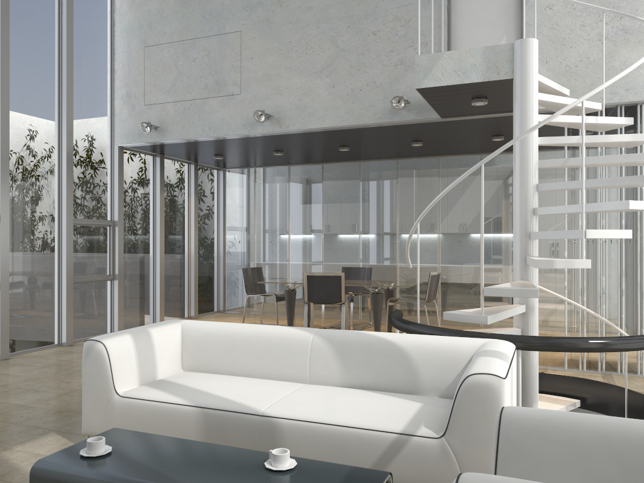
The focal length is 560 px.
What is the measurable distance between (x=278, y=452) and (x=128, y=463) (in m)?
0.63

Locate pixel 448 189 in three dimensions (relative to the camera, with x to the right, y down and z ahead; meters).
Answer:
(0.93, -0.38, 4.10)

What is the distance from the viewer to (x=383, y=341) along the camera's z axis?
3585mm

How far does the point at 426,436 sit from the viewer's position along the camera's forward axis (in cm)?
274

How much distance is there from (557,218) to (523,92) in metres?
4.17

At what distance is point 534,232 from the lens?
453 centimetres

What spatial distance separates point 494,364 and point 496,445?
81 centimetres

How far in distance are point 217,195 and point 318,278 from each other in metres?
3.93

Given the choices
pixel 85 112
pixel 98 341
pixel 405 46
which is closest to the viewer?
pixel 98 341

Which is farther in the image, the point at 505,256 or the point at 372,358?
the point at 505,256

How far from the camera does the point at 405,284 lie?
7607 millimetres

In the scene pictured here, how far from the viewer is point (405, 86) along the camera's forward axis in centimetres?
633

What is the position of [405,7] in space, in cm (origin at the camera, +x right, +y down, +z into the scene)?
(95, -266, 634)

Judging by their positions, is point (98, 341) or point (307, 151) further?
point (307, 151)

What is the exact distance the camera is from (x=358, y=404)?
126 inches

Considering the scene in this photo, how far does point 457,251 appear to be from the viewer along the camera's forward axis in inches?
348

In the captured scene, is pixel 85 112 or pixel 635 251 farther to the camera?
pixel 85 112

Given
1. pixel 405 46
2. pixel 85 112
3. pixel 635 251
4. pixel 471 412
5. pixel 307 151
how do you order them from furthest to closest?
1. pixel 307 151
2. pixel 85 112
3. pixel 405 46
4. pixel 635 251
5. pixel 471 412

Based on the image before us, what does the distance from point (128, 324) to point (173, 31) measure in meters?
4.22

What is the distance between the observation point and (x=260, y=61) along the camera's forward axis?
704cm

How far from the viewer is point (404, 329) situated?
433 cm

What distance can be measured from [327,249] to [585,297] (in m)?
4.75

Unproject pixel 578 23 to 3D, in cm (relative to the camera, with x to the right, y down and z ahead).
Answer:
(261, -221, 566)
